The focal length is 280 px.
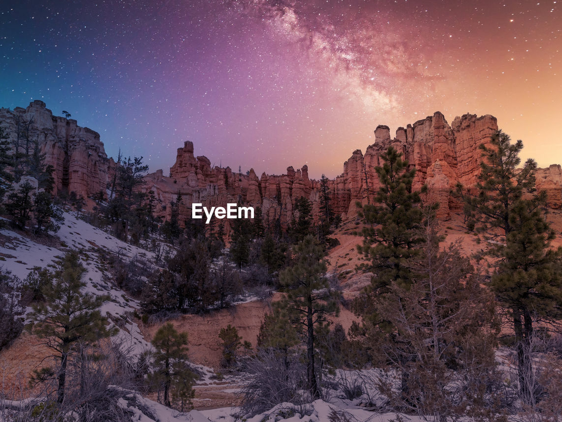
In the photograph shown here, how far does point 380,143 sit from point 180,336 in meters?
69.7

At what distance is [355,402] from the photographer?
11542 mm

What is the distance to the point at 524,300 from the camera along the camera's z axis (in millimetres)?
13106

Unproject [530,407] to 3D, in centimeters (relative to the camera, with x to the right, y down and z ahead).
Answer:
(466, 369, 539)

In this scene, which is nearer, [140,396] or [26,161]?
[140,396]

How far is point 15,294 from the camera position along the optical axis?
1525 centimetres

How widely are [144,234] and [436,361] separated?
47.0m

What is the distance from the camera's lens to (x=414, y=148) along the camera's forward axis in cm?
6085

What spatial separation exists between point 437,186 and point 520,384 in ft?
153

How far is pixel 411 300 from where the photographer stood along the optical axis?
7151 millimetres

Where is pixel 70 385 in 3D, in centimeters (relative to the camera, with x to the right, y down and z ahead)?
(-578, 479, 748)

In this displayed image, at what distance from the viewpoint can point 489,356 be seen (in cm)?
642

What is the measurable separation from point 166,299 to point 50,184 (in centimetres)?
3463

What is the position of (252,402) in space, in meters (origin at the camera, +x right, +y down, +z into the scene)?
(-1.12, 7.52, 10.94)

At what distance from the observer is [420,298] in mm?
7529

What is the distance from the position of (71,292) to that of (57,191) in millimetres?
56139

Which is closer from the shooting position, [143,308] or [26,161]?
[143,308]

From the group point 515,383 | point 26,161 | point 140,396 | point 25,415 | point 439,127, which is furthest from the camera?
point 439,127

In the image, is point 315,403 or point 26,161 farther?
point 26,161

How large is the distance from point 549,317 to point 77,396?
60.5 ft

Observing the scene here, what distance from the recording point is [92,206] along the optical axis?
54423 millimetres

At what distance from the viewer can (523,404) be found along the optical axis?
564 cm

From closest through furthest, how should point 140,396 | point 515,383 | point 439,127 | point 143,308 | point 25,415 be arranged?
point 25,415 → point 140,396 → point 515,383 → point 143,308 → point 439,127
